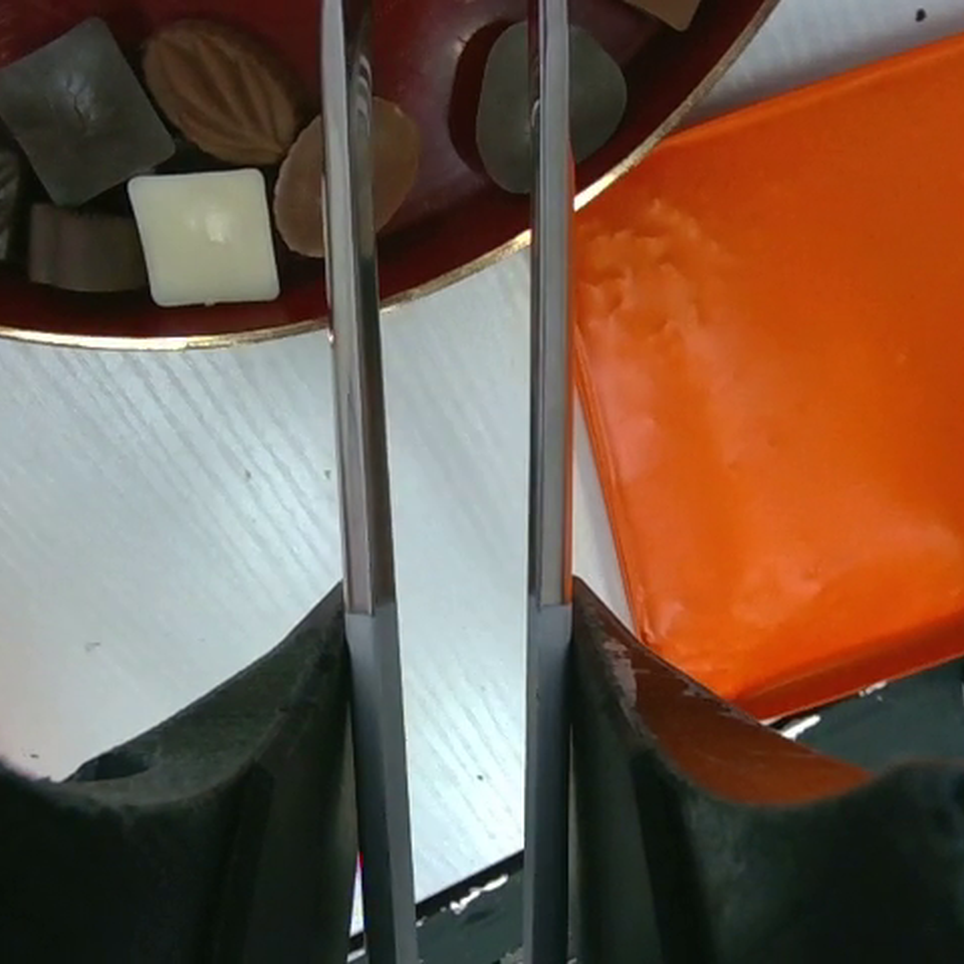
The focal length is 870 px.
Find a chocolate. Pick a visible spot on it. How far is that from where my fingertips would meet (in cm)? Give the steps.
Where the fingertips would meet: pixel (462, 594), depth: about 14.9 cm
Chocolate: pixel (67, 95), depth: about 16.6 cm
Forward = object depth - fingertip depth = 16.6 - 14.9 = 1.7 cm
Right of the fingertips: about -7.6 cm
Down from the fingertips: about -9.4 cm
Straight-line distance = sqrt(forward^2 + right^2 + down^2) = sqrt(1.7^2 + (-7.6)^2 + (-9.4)^2) = 12.2 cm
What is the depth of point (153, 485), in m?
0.226
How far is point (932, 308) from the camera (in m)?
0.236
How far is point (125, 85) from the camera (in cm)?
16.7
